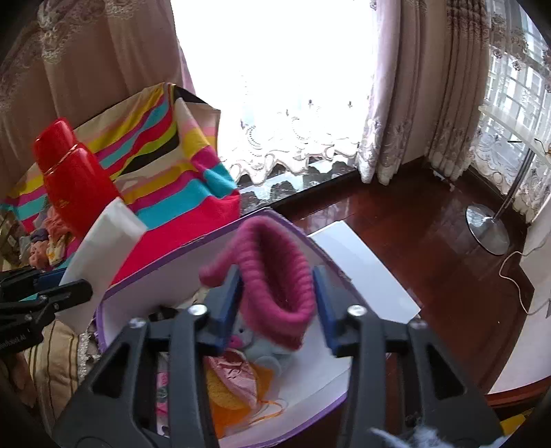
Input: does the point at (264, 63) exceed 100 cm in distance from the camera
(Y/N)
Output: N
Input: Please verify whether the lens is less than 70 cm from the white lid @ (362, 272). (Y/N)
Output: Y
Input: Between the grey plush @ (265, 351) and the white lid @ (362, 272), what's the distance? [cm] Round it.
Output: Estimated: 20 cm.
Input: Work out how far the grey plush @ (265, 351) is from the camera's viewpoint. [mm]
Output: The camera is 245 mm from the grey plush @ (265, 351).
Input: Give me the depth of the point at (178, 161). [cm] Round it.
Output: The point at (178, 161) sits about 42 cm away.
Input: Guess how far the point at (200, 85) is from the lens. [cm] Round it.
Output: Roughly 60 cm from the viewpoint.
